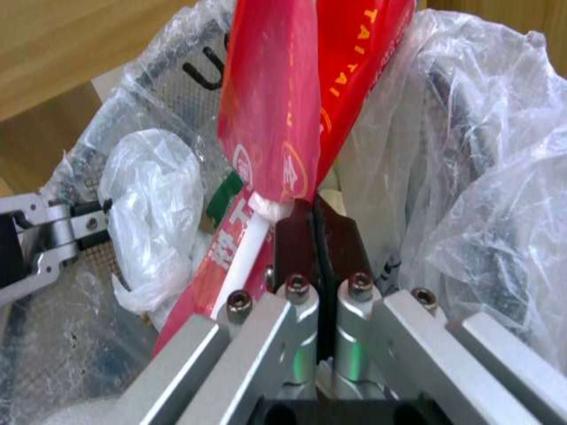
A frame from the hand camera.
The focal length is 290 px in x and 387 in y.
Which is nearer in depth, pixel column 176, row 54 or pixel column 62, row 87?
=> pixel column 176, row 54
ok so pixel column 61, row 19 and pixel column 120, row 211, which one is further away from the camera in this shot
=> pixel column 61, row 19
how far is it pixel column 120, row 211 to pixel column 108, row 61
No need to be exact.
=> 8 inches
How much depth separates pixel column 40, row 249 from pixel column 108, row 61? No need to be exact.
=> 6 inches
